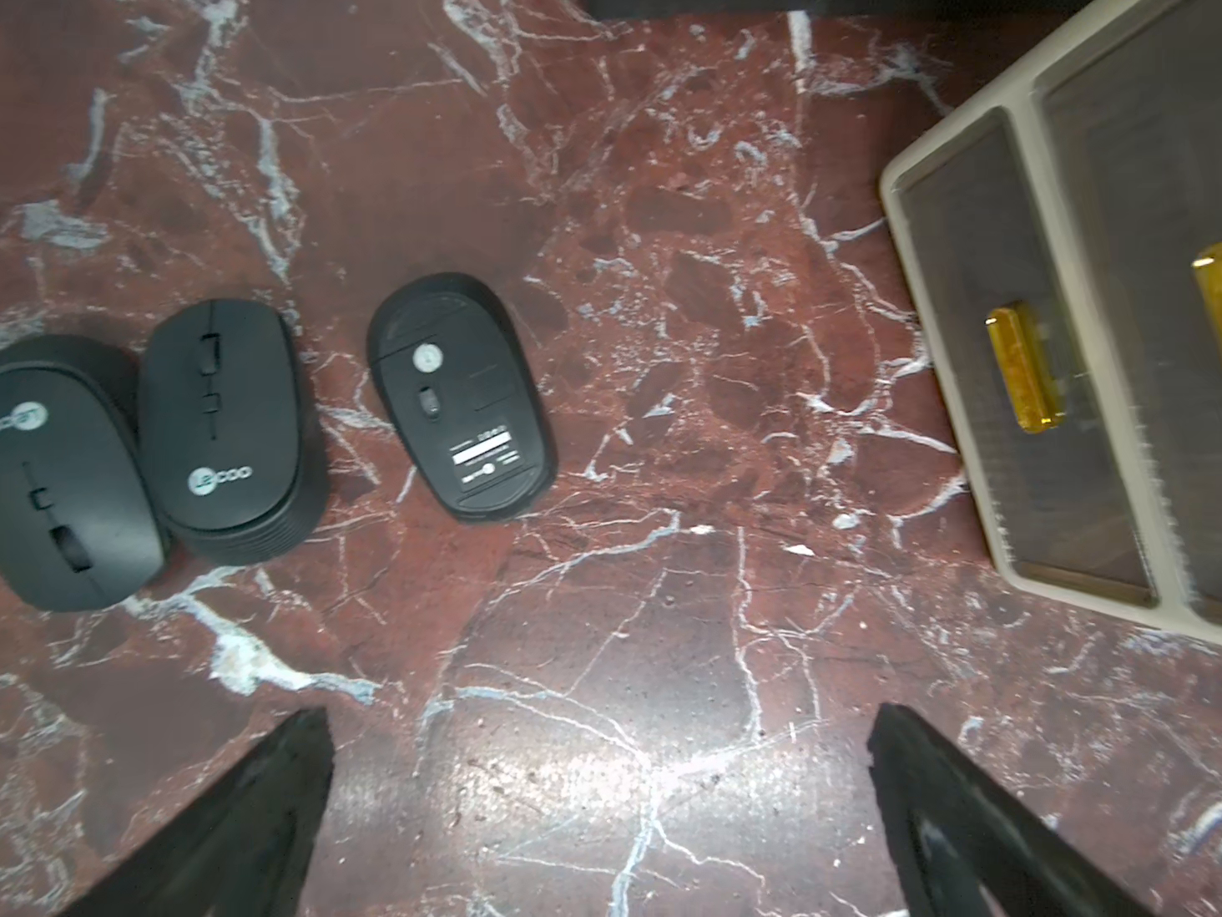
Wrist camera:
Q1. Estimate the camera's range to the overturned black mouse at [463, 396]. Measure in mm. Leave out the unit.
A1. 223

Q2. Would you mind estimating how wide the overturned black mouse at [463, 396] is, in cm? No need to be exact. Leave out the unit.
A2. 6

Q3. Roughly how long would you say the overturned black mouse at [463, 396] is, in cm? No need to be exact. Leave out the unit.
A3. 10

